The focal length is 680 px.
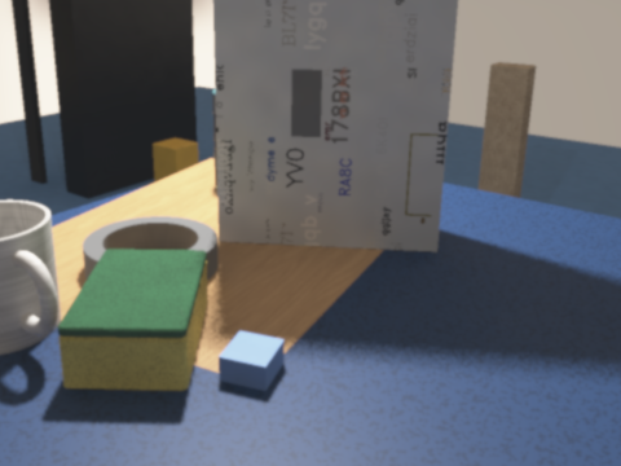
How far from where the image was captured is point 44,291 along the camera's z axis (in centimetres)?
38.9

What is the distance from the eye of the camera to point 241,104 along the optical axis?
55.0cm

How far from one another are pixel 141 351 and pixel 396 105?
11.27 inches

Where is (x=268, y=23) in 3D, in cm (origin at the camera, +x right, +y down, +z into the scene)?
(-3.3, -16.5, 52.5)

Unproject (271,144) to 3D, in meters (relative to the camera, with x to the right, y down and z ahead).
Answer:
(-0.033, -0.074, 0.561)

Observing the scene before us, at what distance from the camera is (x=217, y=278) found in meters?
0.529

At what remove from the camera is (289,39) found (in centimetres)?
52.9

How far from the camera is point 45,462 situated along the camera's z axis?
1.094 feet

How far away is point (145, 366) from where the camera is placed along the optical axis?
38.3 centimetres

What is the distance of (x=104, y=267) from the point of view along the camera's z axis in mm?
447

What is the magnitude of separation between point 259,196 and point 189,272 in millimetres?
151

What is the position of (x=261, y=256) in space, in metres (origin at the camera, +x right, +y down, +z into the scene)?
(-0.041, 0.020, 0.570)

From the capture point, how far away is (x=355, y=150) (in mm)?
559

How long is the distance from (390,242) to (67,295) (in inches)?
10.49

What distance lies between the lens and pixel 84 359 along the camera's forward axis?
38.0 cm
